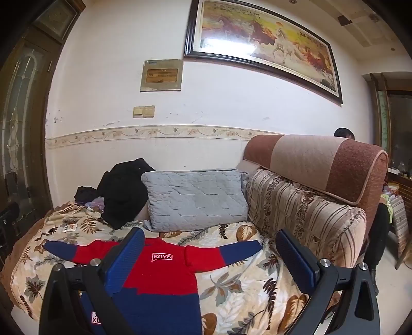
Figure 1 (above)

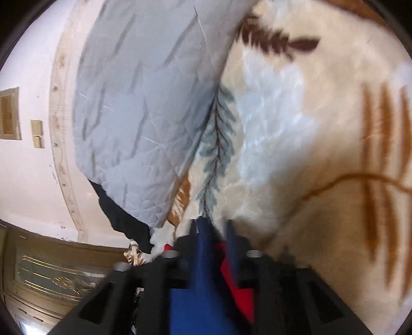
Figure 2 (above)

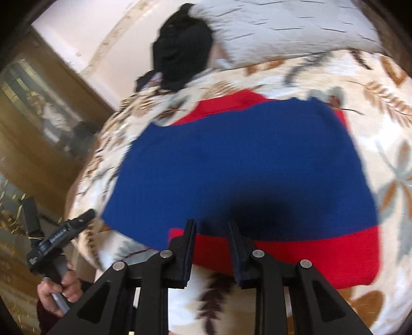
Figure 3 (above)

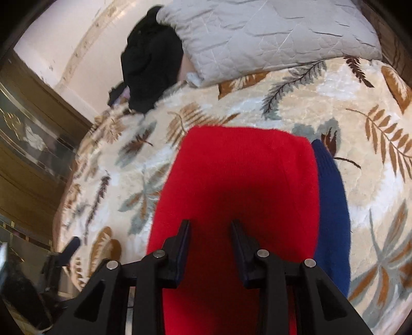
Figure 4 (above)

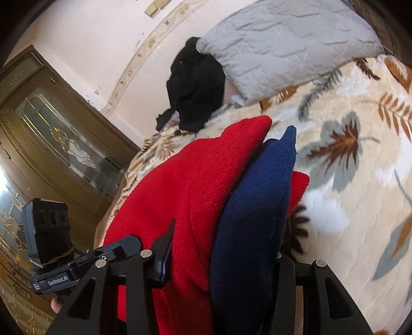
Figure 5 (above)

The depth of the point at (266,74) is 31.5 centimeters.
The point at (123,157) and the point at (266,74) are 131.1 centimeters apart.
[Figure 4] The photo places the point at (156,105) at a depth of 43.2 centimeters.
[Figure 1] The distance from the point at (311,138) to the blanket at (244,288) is 66.6 centimeters.
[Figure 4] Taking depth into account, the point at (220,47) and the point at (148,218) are 36.9 centimeters apart.
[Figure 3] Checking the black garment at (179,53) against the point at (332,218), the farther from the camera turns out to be the black garment at (179,53).
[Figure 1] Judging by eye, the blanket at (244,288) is 44.3 centimeters from the camera.
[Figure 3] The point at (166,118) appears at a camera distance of 40.5 centimeters.
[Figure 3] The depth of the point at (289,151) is 15.4 centimeters.
